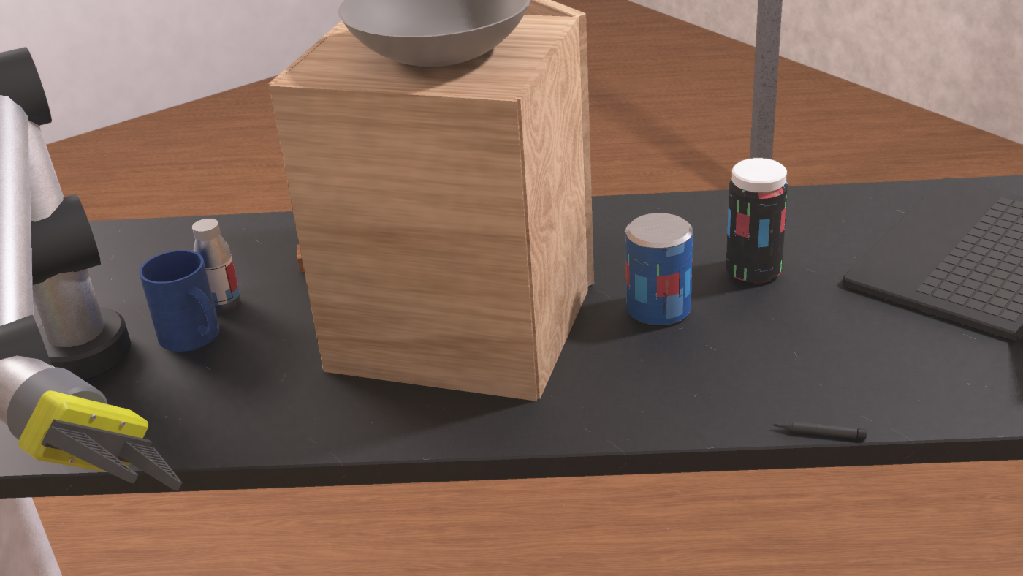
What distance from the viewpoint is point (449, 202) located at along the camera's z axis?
111.0cm

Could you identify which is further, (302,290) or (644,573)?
(644,573)

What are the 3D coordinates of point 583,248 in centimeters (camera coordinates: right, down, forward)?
(8.3, -4.6, 133.7)

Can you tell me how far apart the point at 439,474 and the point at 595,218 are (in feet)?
1.642

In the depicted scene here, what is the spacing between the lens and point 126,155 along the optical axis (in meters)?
3.999

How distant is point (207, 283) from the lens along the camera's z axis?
1.327 meters

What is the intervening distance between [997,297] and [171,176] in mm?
3064

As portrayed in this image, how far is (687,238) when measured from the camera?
1264 millimetres

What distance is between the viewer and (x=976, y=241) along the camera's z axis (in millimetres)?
1397

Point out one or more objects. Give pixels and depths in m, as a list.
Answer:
- bottle (217, 265): 1.356 m
- can (658, 269): 1.267 m

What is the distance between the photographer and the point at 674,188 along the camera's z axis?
354.0 centimetres

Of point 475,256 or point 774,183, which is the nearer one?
point 475,256

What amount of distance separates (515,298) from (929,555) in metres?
1.440

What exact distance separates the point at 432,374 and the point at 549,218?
0.213 meters

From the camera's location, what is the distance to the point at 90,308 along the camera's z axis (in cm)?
128.9

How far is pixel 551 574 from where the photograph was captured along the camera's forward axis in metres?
2.254

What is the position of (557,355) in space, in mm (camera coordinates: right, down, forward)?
(50, 74, 1269)

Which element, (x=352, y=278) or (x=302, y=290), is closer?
(x=352, y=278)
